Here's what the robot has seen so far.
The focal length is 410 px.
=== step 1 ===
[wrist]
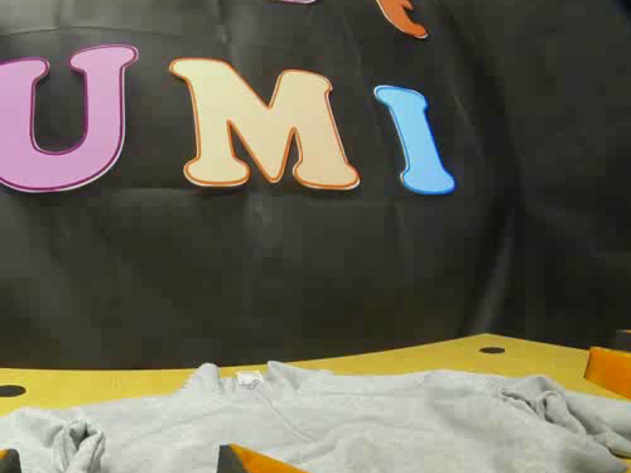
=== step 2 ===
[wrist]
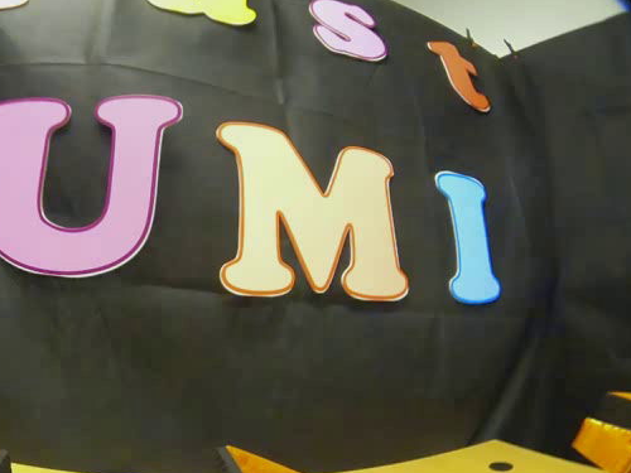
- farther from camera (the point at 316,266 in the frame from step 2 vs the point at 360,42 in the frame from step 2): the point at 360,42 in the frame from step 2
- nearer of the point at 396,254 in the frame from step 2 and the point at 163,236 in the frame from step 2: the point at 163,236 in the frame from step 2
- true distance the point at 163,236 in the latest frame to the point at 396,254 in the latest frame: 0.383 m
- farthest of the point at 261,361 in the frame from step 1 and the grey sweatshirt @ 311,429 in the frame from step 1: the point at 261,361 in the frame from step 1
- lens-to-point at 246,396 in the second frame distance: 0.535 m
